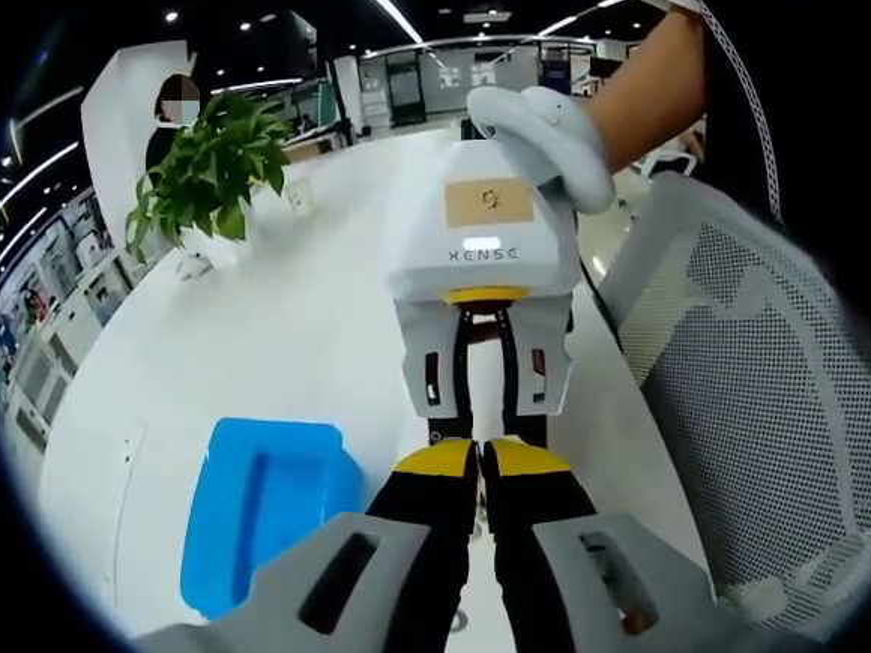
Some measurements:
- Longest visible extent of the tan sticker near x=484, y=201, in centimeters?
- 2.6 cm
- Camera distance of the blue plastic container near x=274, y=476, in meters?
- 0.188 m
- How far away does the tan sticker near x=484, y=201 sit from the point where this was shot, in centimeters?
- 9.2 cm
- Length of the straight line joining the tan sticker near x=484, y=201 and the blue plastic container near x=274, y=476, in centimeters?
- 26.1 cm
